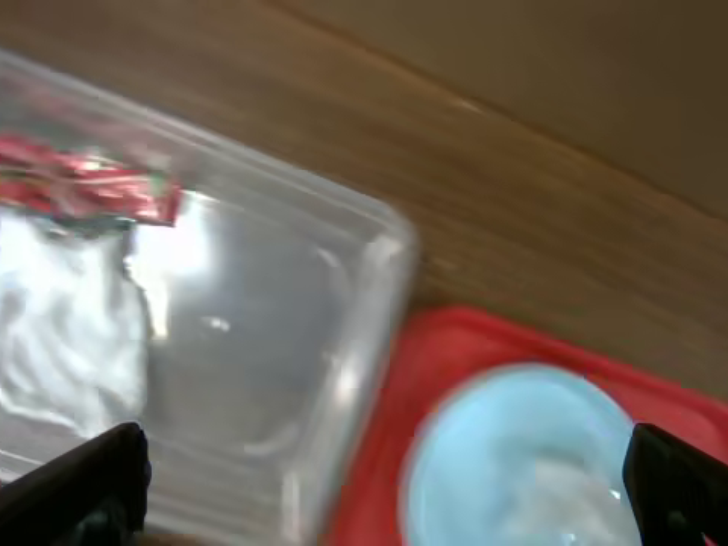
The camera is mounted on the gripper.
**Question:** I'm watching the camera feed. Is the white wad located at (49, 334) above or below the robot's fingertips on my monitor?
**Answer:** Above.

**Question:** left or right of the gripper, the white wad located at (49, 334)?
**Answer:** Left.

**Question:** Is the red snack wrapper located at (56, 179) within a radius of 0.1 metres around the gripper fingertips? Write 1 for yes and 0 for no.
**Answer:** 0

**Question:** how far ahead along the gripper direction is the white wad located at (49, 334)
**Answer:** 182 millimetres.

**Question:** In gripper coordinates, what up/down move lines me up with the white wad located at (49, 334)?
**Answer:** Down by 93 millimetres.

